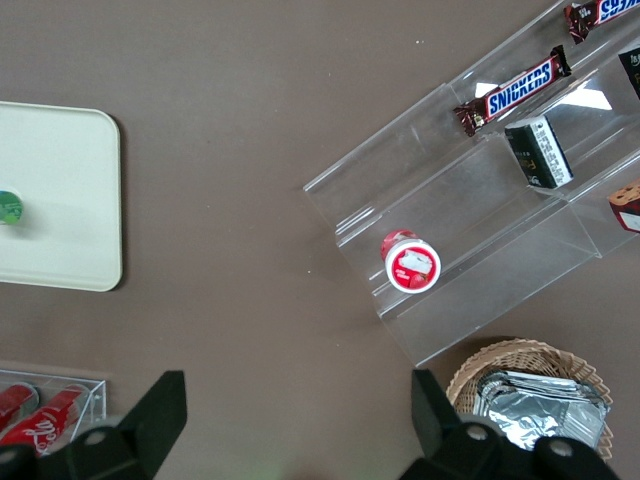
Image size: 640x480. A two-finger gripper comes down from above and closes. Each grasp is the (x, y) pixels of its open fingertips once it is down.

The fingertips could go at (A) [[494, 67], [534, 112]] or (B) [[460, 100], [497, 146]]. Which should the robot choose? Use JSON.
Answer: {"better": "A", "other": "off_balance"}

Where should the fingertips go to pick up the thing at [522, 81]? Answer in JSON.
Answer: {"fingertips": [[505, 75], [523, 105]]}

